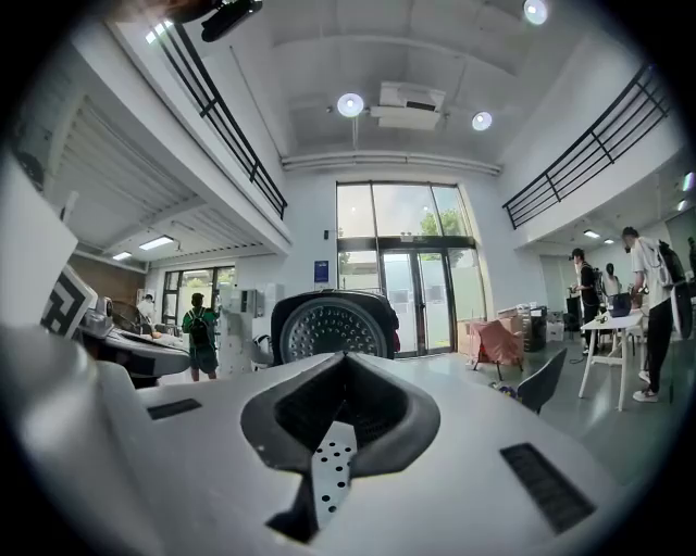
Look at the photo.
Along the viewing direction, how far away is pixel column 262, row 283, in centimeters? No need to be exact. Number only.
328
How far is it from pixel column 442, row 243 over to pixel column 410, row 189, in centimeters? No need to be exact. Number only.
167
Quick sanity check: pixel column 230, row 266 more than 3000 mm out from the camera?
Yes.
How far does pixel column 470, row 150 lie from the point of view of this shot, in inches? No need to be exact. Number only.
141
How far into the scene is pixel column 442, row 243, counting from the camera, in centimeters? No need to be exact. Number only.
351
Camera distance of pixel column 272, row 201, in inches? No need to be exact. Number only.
121
